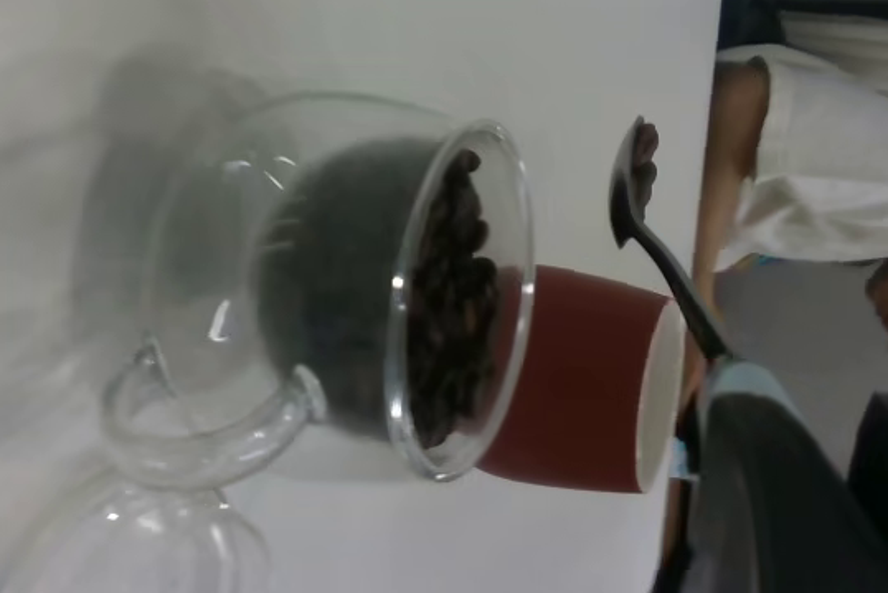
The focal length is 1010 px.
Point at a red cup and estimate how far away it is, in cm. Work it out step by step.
Pixel: (590, 417)
Endpoints: (565, 486), (625, 284)
Size in the image = √((625 - 565)² + (486 - 284)²) = 211 px
Real size ≈ 8.5 cm
Depth = focal length × real size / size in the image = 1010 × 8.5 / 211 = 40.7 cm
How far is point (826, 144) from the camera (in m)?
1.136
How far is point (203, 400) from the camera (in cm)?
28.3
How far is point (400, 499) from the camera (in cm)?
40.9
